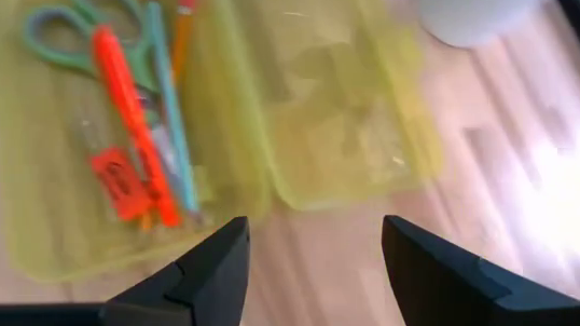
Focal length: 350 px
**Operator check: the orange pen at [110, 57] left or right of TCP? Reply in plain English.**
Left for the orange pen at [110, 57].

**How far is the orange pen at [110, 57] beyond where the jaws currently end, along the gripper axis in millimetres? Reply in plain English.**
139 millimeters in the pointing direction.

